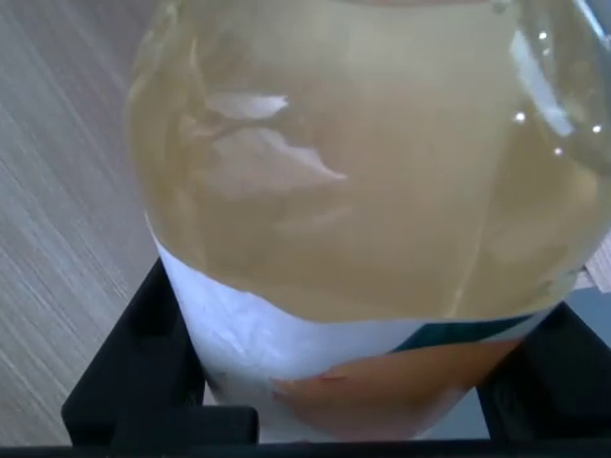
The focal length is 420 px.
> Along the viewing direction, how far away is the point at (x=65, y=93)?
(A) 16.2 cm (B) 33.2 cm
B
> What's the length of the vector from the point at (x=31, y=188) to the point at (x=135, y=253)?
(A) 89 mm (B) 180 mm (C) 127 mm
A
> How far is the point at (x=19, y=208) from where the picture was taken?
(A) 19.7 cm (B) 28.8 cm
B
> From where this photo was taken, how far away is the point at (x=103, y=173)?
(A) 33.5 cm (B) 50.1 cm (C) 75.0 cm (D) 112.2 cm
A
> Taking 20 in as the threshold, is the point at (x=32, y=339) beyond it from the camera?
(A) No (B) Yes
A
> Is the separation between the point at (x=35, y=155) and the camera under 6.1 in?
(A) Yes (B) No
B
